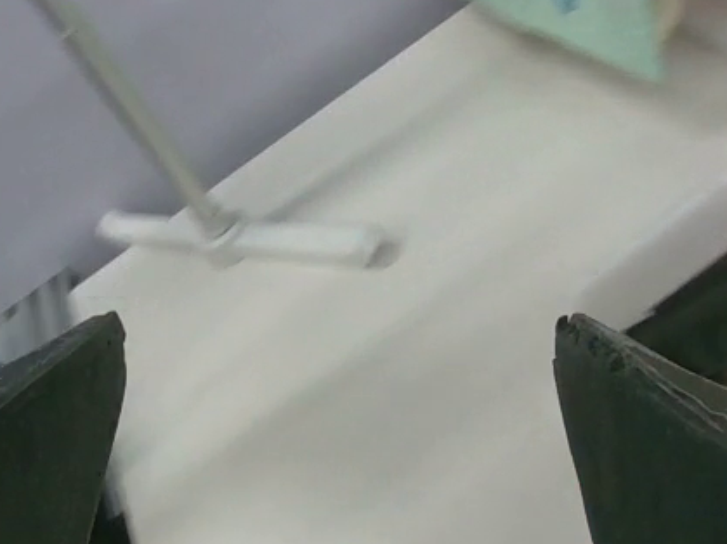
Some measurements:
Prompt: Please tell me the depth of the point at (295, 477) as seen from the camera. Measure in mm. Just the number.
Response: 541

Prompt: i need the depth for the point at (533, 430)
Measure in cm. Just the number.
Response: 48.8

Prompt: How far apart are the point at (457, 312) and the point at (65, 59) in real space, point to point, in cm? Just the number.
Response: 47.0

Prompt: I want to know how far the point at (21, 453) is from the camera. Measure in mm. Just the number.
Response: 101

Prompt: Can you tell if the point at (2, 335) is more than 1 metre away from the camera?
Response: No.

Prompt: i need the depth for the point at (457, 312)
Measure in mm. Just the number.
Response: 574

